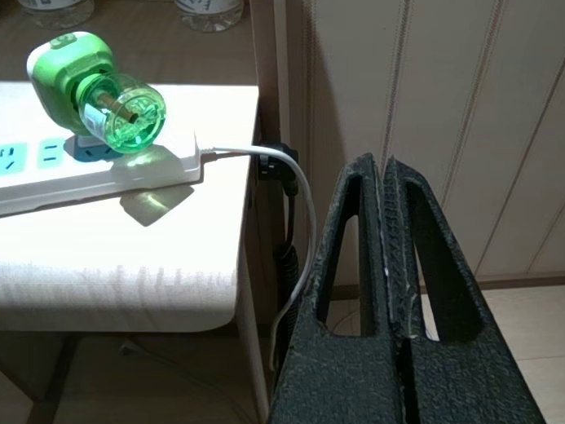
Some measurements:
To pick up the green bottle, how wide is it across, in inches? 2.0
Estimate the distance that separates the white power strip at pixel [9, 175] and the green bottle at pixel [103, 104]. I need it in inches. 3.9
